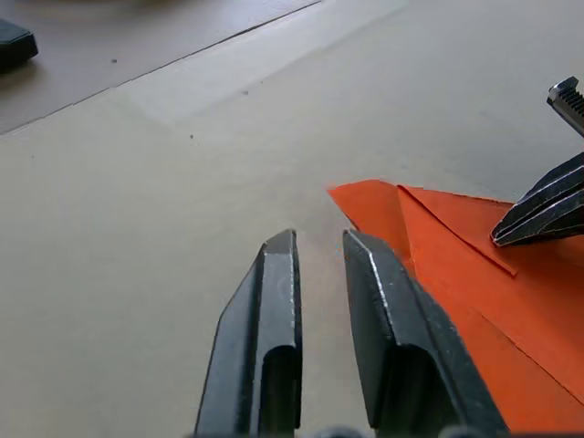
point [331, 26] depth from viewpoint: 309 mm
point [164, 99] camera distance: 240 mm
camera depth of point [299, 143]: 220 mm
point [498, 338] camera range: 150 mm
